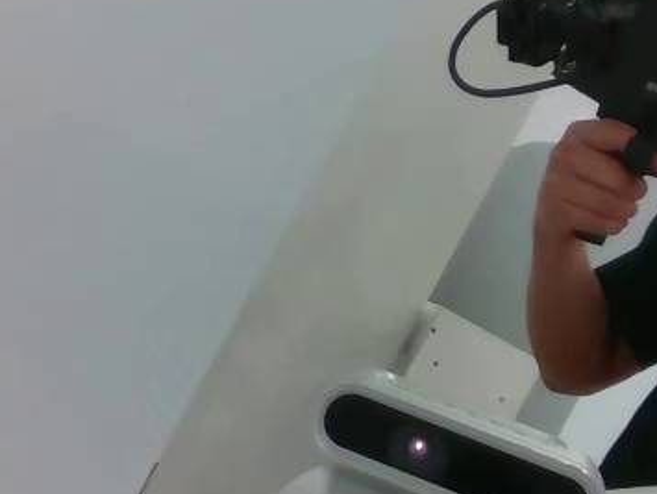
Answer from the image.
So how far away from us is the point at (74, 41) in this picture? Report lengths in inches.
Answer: About 25.9 inches.
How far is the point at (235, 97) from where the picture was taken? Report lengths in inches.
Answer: About 26.3 inches.
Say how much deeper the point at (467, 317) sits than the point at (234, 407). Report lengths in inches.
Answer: About 12.0 inches.
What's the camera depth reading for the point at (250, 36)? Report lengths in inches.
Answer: About 26.3 inches.
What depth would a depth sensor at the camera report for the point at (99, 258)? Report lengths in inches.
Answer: About 26.1 inches.
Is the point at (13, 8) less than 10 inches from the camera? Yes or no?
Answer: No.
